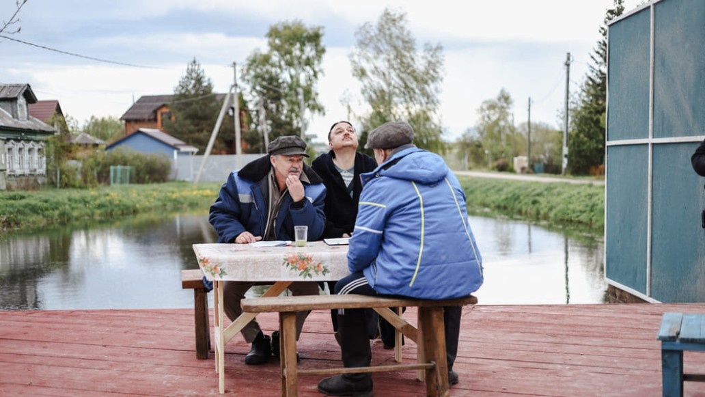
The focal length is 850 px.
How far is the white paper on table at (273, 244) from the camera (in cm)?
428.1
